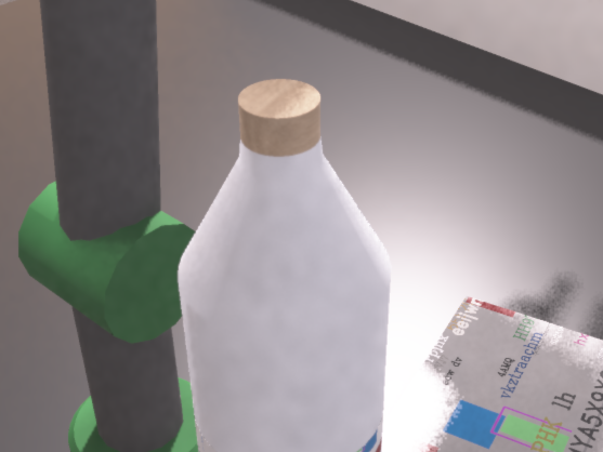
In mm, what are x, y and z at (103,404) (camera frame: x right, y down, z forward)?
(-115, 104, 541)

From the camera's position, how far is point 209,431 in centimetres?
40.3

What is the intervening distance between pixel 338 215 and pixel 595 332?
0.402 meters

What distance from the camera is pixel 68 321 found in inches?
27.90

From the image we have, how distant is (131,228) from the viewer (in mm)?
466

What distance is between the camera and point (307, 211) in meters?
0.345

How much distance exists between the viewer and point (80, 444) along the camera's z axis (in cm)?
56.5

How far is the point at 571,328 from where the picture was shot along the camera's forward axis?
27.27 inches

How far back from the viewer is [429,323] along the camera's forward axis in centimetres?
69.9

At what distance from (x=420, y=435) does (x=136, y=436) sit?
0.565 ft

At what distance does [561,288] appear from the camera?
730 millimetres

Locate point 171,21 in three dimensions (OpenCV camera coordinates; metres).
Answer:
(-0.161, -0.255, 1.160)

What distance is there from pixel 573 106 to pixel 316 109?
2.293 feet
